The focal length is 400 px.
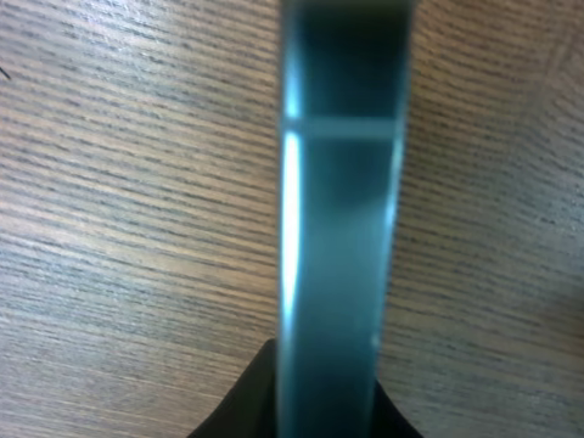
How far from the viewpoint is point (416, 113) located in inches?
3.62

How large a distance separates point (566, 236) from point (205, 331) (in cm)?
10.4

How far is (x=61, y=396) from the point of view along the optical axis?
0.129 meters

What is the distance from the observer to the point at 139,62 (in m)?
0.092

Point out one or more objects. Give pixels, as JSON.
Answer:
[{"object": "phone", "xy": [338, 219]}]

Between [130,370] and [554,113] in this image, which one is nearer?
[554,113]

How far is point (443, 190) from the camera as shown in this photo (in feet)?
0.322

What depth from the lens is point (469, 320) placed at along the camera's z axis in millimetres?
111

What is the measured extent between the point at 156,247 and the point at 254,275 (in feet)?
0.090

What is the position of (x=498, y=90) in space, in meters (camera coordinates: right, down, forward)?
(0.048, -0.030, 0.089)

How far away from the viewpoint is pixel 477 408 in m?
0.122

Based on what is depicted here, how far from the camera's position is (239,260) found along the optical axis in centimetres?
10.8

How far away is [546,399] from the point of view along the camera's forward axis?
0.119 m

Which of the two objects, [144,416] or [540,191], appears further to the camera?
[144,416]

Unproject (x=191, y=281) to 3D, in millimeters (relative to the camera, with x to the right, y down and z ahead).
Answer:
(-28, 17, 111)

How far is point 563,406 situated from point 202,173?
0.132m
